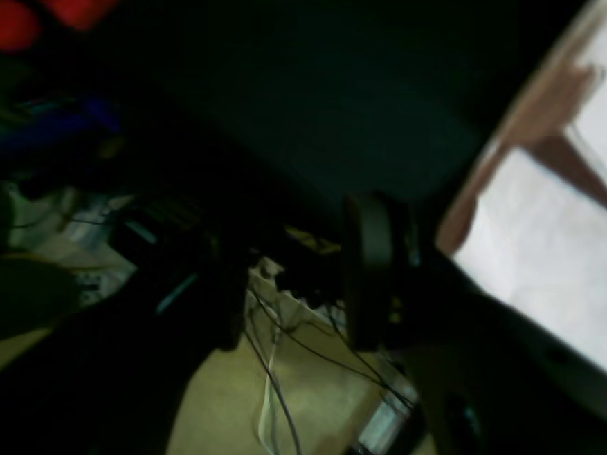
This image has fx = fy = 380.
Question: Looking from the camera, how much further away is the spot at column 363, row 420 than the T-shirt seen at column 588, row 257? Roughly is fine. Reply in plain English.
Answer: I'd say 72 centimetres.

Question: Looking from the camera, how much further away is the spot at column 334, row 371 than the spot at column 266, row 41? Roughly is fine. Reply in plain English.
Answer: I'd say 75 centimetres.

Question: Estimate the distance from the camera to the spot at column 449, row 46. Roughly is fine. Reply in plain English.
Answer: Estimated at 18 centimetres.

Question: What is the direct line distance between the spot at column 183, row 102 and the T-shirt seen at column 588, row 257? Roughly is fine. Reply in plain English.
Answer: roughly 21 centimetres

Question: I'd like the distance from the camera to the spot at column 183, row 102. Roughly is fine. Reply in plain English.
Answer: It's roughly 18 centimetres from the lens.

Question: How far off is the spot at column 311, row 32 from whoever took this picture? Roughly is fine. Reply in plain English.
Answer: Approximately 18 centimetres.

Question: From this vantage point, how far off is the spot at column 595, row 238? Roughly is fine. Reply in plain English.
Answer: The camera is 18 centimetres from the spot at column 595, row 238.

